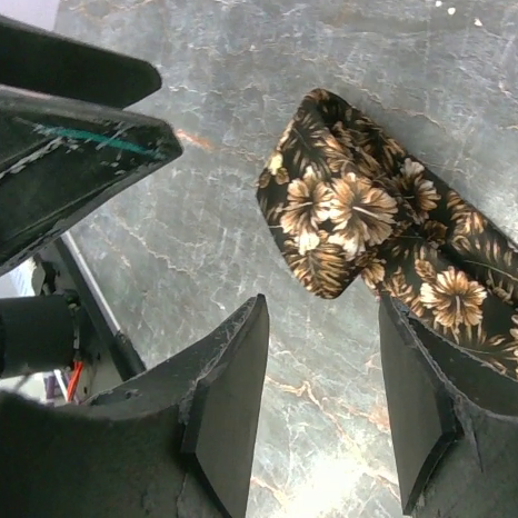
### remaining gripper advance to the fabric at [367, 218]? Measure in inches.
1.2

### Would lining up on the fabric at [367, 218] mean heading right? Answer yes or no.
Yes.

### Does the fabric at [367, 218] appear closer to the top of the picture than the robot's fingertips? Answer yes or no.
Yes.

